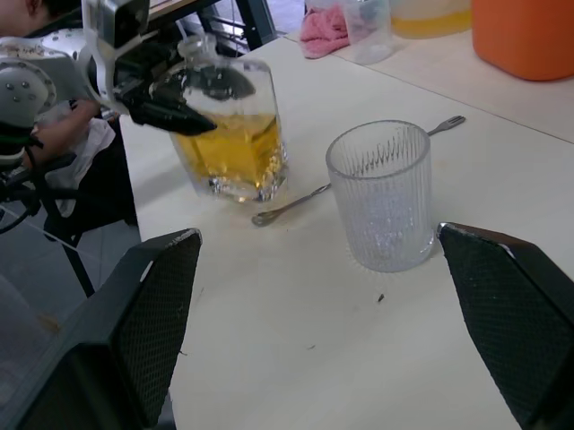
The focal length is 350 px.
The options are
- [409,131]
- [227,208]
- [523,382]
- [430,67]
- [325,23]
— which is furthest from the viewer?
[325,23]

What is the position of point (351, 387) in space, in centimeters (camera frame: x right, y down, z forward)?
(3.9, 10.9, 21.6)

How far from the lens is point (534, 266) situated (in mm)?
69

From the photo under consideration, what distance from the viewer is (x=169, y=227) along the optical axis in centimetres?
38.4

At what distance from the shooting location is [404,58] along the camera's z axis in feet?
1.74

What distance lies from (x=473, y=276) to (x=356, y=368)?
16.2 cm

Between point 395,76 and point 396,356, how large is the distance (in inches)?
15.95

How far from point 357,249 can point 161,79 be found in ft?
0.70

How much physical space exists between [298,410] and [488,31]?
453 mm

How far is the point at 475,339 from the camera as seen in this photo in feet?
0.28

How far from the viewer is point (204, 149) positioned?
314 millimetres

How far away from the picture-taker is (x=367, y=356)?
0.23 metres

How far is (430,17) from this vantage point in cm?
53.1

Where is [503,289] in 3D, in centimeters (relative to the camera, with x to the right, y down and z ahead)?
(4.5, 1.7, 7.4)

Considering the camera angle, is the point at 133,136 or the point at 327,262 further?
the point at 133,136

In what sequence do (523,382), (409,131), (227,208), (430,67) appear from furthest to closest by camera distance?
(430,67) > (227,208) > (409,131) > (523,382)

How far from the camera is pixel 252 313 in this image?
27.5cm

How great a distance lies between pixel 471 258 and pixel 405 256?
7.12 inches

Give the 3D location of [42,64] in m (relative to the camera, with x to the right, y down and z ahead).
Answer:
(-0.208, -0.124, 0.297)

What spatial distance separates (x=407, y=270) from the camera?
0.27 meters

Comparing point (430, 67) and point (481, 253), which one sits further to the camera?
point (430, 67)

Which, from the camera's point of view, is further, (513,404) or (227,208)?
(227,208)

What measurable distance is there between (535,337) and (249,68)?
0.28 metres
